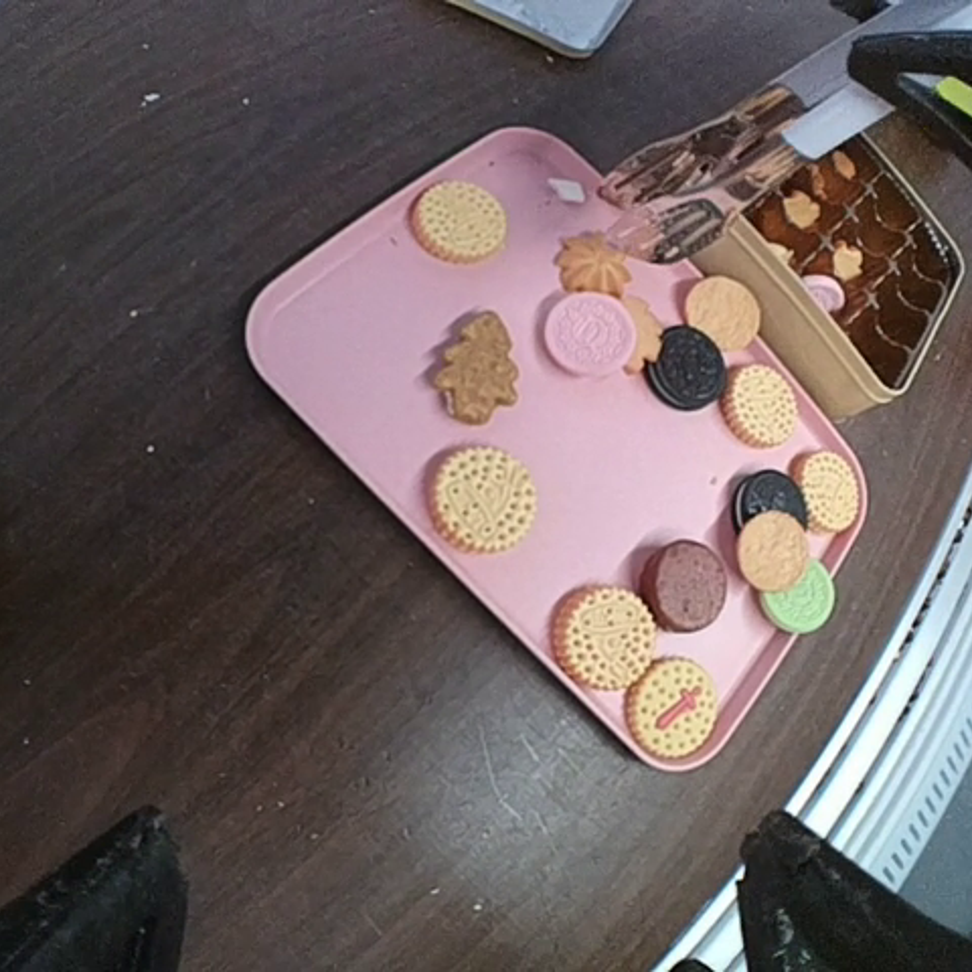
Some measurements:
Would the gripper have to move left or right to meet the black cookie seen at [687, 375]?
Right, as far as I can tell.
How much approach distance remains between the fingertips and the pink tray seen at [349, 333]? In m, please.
Roughly 0.250 m ahead of the tips.
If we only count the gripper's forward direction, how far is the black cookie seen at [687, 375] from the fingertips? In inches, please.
10.8 in in the pointing direction.
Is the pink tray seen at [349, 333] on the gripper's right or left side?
Pretty sure it's left.
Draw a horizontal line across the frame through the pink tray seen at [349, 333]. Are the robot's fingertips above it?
No.
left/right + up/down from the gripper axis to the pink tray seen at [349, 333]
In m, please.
The gripper should go 0.053 m left and 0.034 m up.
